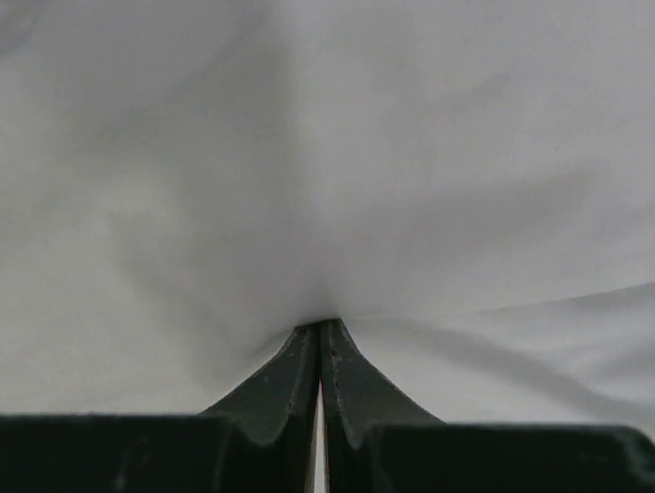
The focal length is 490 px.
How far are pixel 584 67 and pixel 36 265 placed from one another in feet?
0.505

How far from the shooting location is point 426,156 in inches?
5.09

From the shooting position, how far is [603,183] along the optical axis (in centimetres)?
13.5

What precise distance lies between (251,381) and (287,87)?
0.071 m

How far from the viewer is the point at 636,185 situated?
136 millimetres

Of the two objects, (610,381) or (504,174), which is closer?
(504,174)

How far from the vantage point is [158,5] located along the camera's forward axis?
11.2 cm

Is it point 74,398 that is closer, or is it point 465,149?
point 465,149

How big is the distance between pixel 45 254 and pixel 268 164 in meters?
0.066

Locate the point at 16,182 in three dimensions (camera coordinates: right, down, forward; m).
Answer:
(-0.080, -0.016, 0.126)

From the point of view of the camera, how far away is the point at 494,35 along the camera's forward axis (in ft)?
0.389

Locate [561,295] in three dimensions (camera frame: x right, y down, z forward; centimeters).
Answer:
(7.2, 1.5, 14.9)

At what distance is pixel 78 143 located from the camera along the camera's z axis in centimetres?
12.3

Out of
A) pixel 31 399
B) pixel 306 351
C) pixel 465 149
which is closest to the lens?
pixel 306 351

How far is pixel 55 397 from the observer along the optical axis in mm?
151

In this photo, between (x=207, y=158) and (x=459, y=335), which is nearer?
(x=207, y=158)

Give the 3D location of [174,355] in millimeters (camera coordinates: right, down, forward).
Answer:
(-47, 33, 149)

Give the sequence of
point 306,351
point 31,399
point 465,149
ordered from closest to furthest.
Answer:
point 306,351 → point 465,149 → point 31,399

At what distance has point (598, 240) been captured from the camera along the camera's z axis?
142mm

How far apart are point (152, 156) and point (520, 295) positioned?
112mm

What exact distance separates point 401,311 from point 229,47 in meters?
0.087

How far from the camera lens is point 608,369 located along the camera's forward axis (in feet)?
0.528
